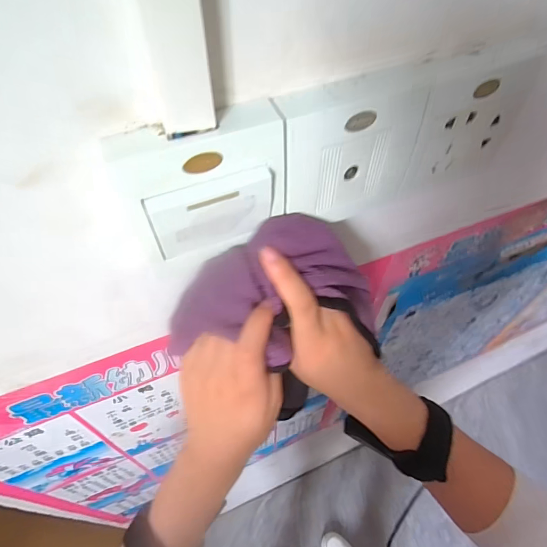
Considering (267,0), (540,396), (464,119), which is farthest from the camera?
(540,396)

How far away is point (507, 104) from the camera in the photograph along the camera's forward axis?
24.8 cm

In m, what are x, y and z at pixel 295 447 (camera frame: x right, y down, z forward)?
(0.076, 0.590, 1.285)

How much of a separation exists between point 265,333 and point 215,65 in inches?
5.76

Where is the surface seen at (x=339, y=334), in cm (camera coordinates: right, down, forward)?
(4.5, 4.3, 26.4)

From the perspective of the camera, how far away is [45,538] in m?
0.712

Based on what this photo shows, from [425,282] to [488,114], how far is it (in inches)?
10.00

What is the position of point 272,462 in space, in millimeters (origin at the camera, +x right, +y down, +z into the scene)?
(-4, 630, 1262)

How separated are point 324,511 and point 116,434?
1.078 metres

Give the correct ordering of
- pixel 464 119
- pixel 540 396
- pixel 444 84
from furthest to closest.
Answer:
pixel 540 396
pixel 464 119
pixel 444 84

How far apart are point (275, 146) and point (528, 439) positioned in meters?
1.600

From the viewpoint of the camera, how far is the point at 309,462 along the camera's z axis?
1.282 m

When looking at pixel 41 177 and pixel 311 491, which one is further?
pixel 311 491

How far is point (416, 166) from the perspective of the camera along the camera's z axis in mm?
256

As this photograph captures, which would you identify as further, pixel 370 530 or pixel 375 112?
pixel 370 530

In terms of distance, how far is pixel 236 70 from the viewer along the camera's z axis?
183 mm

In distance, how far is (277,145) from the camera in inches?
7.75

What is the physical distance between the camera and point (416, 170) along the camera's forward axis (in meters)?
0.260

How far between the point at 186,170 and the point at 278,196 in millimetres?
58

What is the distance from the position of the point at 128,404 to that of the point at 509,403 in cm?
146.9

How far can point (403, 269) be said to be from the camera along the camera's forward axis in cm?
42.1

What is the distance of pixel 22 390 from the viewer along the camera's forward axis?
300 mm
